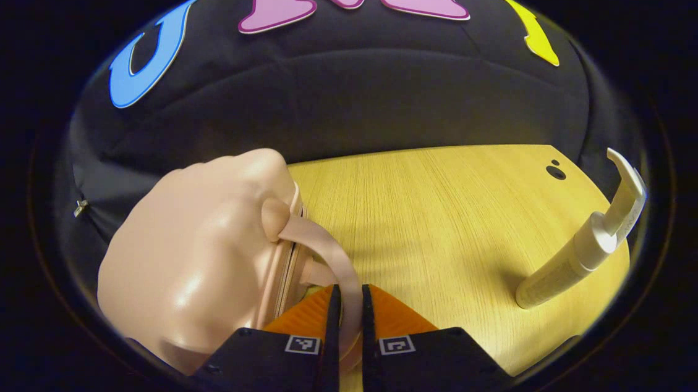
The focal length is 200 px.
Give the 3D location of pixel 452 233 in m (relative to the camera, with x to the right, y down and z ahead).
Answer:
(0.131, 0.055, 0.228)

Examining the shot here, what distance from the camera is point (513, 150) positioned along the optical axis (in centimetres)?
35.1

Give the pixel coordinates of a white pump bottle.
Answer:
[580, 249]

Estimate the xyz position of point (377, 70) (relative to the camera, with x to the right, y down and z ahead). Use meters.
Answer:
(0.046, -0.244, 0.276)

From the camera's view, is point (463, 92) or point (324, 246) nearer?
point (324, 246)

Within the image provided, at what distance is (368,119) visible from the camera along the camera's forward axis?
0.363 m

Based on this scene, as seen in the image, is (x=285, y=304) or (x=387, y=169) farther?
(x=387, y=169)

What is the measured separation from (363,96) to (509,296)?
40.8 cm

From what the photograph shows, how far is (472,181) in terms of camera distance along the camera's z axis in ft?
0.972

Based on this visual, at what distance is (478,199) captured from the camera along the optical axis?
264 mm

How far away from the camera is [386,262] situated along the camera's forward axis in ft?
0.720

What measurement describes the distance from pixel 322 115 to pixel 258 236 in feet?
1.002

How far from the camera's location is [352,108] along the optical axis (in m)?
0.343

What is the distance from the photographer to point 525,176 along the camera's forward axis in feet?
0.906

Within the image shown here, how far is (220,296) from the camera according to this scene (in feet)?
0.287

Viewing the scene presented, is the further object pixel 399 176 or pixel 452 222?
pixel 399 176

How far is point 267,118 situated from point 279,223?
31.1 centimetres
